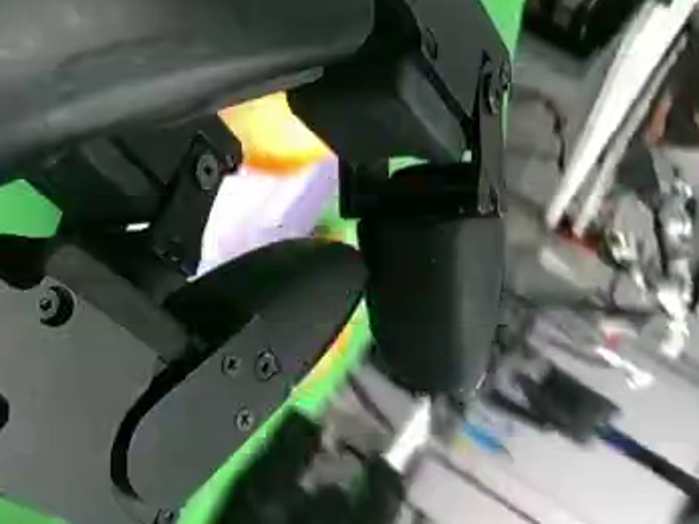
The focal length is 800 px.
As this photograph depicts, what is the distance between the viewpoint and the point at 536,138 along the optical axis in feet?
14.516

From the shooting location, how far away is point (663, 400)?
9.769ft

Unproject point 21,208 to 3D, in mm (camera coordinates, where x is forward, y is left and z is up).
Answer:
(268, 108, 18)

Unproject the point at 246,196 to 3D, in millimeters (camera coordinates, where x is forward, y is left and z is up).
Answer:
(404, 51, 33)

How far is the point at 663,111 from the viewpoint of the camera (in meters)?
2.922

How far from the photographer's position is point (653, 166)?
2682mm

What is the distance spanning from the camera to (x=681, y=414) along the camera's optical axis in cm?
295.2

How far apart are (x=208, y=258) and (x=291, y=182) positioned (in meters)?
0.064

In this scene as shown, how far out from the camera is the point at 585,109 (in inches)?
51.95

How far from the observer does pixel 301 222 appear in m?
0.440

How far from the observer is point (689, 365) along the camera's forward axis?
2.966 metres

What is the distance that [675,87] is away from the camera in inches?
122.75

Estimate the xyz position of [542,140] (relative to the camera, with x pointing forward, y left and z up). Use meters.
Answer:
(4.418, -1.087, 0.688)
